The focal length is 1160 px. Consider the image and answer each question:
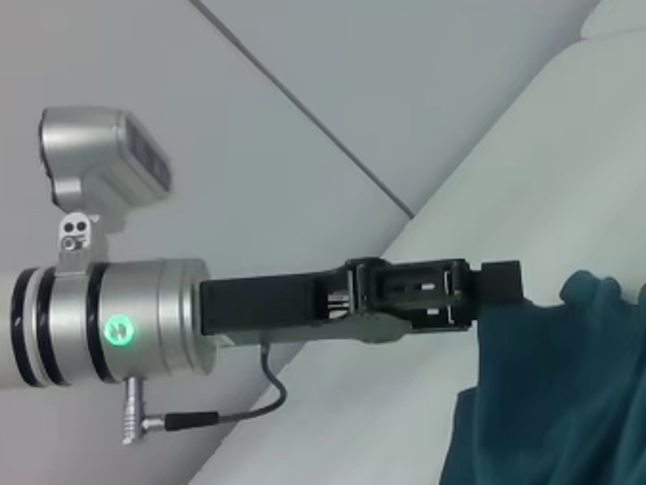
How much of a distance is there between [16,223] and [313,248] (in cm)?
20.6

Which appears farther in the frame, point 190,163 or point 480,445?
point 190,163

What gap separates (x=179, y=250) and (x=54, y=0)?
0.613ft

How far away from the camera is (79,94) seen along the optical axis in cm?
80.2

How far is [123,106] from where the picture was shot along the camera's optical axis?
0.810 meters

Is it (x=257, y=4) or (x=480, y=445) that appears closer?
(x=480, y=445)

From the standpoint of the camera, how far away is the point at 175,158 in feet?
2.700

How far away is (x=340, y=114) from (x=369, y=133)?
0.026 m

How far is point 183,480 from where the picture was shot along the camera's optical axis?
85.3 centimetres

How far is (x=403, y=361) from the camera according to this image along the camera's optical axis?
0.703m

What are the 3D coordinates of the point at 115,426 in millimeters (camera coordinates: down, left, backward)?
(129, 144, -836)

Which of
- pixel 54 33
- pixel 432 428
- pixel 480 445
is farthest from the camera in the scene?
pixel 54 33

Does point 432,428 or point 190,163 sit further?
point 190,163

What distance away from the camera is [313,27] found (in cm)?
84.0

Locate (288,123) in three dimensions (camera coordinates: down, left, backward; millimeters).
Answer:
(-86, 25, -844)

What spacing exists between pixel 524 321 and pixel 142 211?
14.39 inches

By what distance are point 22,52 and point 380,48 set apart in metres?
0.249

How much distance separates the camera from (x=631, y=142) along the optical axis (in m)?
0.666

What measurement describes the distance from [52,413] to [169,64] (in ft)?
0.831

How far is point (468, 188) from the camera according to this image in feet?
2.706

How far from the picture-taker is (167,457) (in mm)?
849

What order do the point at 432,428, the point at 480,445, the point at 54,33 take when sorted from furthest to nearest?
the point at 54,33
the point at 432,428
the point at 480,445

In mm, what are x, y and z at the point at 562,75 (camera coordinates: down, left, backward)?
(-122, -174, -835)
